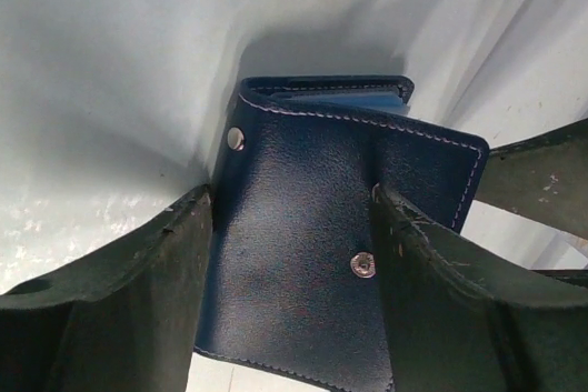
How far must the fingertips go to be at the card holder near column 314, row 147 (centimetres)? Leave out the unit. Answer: 2.0
